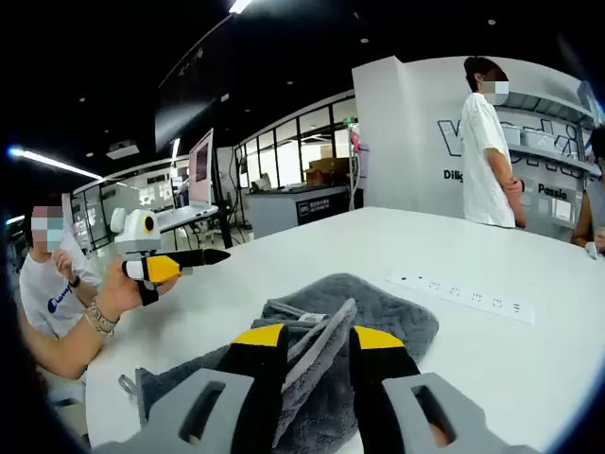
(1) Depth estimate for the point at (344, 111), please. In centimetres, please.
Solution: Roughly 314.8 cm from the viewpoint.
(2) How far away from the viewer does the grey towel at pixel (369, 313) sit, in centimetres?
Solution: Estimated at 23.2 cm.
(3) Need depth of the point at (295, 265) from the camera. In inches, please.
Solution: The point at (295, 265) sits about 17.7 in away.
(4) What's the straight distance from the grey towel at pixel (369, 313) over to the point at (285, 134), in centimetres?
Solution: They're about 498.9 cm apart.
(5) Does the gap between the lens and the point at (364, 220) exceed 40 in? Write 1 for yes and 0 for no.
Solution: 0
